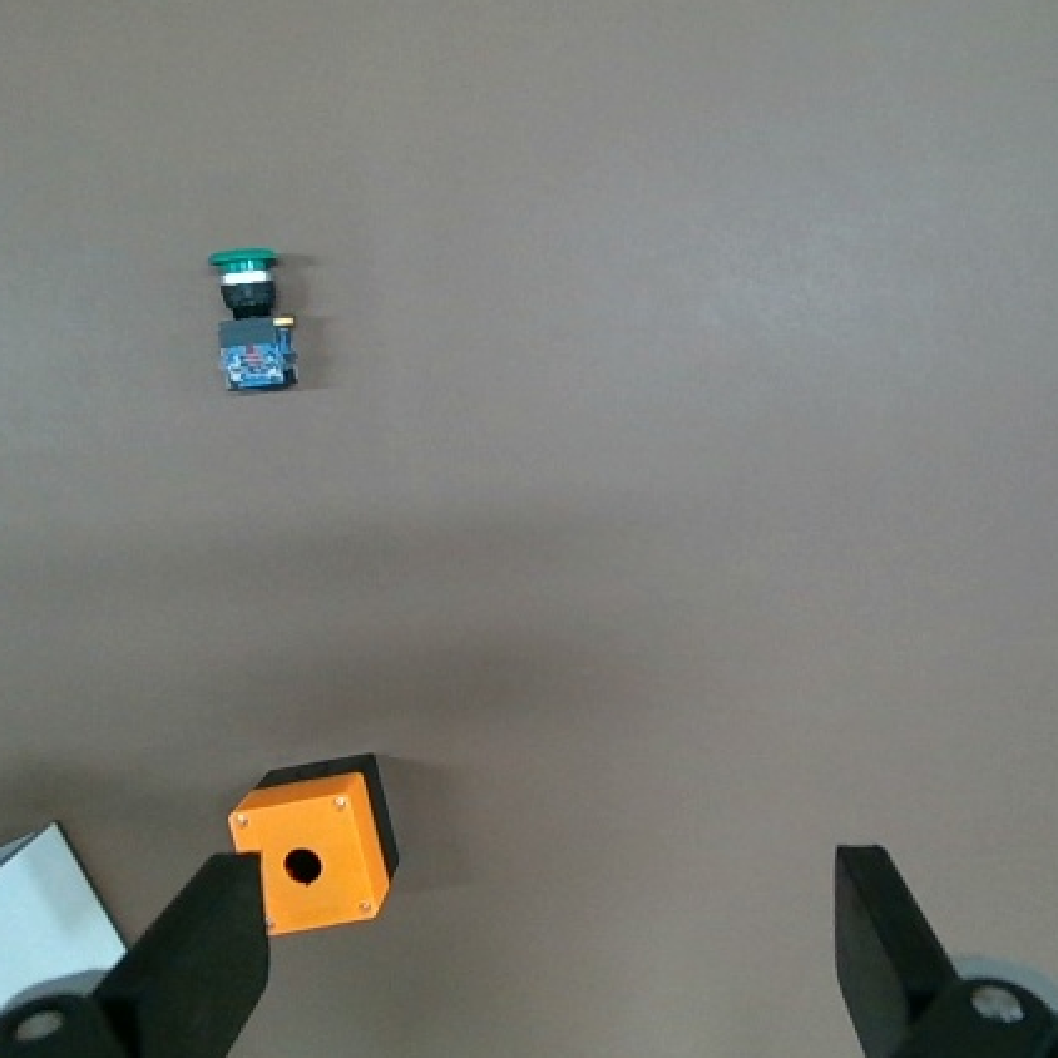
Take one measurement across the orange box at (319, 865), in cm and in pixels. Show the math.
True size ≈ 9.8 cm
Edges: (296, 765), (333, 924)
Size in the image = √((333 - 296)² + (924 - 765)²) = 163 px
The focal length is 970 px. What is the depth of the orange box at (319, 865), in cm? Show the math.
Depth = focal length × true size / size in the image = 970 × 9.8 / 163 = 58.3 cm
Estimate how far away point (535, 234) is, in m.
0.571
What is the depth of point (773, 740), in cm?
61.4
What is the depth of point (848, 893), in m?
0.140
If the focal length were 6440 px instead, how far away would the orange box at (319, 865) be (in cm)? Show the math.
Depth = focal length × true size / size in the image = 6440 × 9.8 / 163 = 387.2 cm
